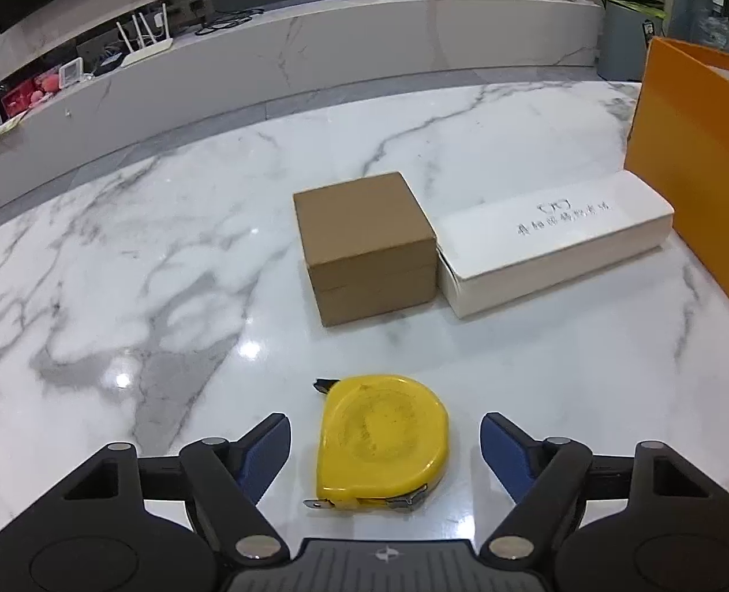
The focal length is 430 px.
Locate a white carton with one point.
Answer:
(553, 245)

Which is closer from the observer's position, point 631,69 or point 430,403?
point 430,403

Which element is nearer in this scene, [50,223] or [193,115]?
[50,223]

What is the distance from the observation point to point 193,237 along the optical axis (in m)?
0.27

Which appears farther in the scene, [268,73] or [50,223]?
[268,73]

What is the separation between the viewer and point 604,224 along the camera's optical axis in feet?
0.64

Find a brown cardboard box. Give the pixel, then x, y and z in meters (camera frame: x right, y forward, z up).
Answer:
(365,251), at (0.000, 0.175, 0.018)

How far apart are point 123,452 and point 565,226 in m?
0.20

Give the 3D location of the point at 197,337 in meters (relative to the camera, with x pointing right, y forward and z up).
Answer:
(-0.086, 0.208, -0.020)

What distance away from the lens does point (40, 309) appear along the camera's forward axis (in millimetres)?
241

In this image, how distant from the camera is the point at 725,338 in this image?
6.65 inches

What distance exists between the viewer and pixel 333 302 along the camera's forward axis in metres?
0.19

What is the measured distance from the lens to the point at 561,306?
0.20 meters

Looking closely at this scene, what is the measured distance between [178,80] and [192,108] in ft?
0.39

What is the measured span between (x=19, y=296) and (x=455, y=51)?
1.54 meters

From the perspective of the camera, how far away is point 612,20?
1.17 meters

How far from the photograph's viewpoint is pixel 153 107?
126.4 cm

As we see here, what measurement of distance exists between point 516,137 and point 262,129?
8.60 inches

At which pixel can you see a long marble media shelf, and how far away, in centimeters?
(328, 43), 126.8 centimeters

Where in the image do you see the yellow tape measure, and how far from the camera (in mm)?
(382, 441), 145 mm

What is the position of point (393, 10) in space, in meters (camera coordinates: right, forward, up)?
(0.082, 1.218, 0.969)
